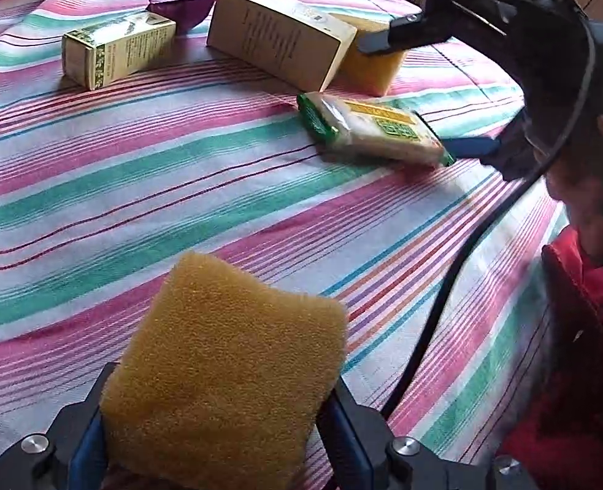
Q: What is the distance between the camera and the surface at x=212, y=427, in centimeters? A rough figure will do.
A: 9 cm
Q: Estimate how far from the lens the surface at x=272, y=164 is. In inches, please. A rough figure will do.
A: 8 in
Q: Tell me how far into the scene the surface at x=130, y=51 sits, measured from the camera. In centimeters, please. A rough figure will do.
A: 19 cm
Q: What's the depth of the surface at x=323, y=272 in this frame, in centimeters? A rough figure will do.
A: 17 cm
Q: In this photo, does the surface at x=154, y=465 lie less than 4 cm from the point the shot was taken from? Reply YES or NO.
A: NO
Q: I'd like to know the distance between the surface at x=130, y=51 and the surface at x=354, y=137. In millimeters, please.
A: 147 mm
